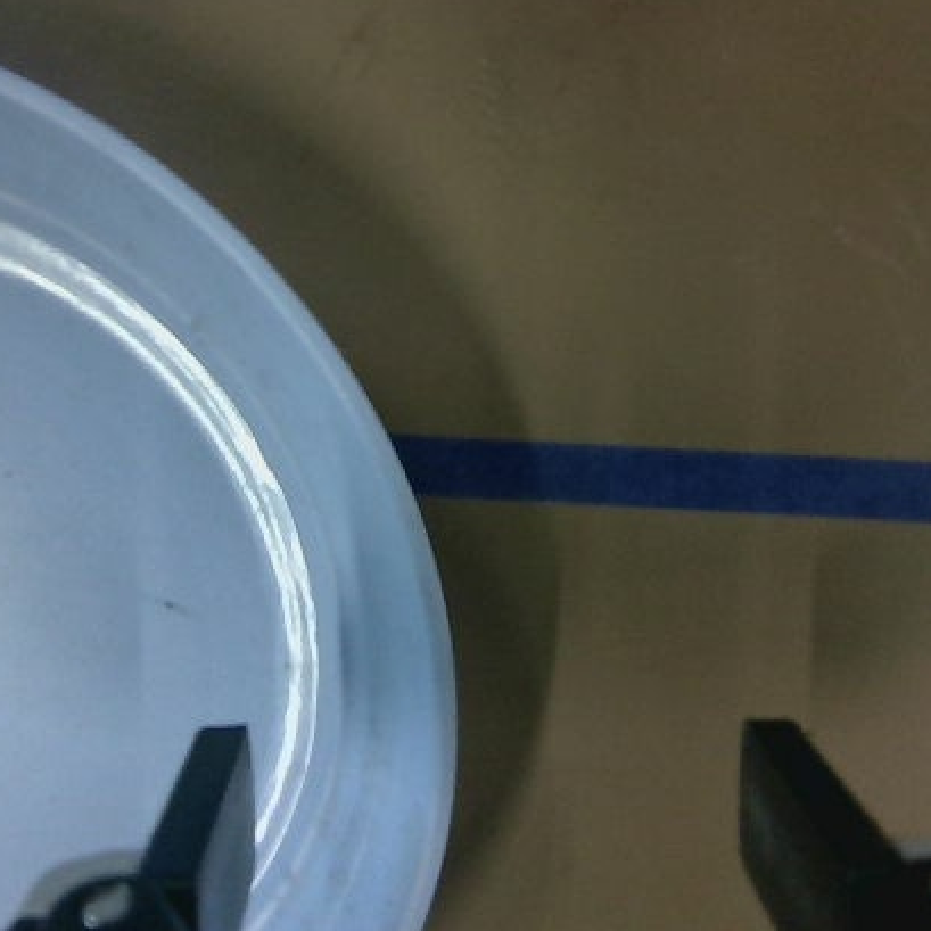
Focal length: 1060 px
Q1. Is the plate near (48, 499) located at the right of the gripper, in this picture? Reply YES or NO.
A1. NO

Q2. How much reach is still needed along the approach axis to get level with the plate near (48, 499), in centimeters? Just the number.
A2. 1.2

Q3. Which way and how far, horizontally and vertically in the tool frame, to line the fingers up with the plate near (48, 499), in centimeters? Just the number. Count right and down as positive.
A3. [-7.0, -3.9]

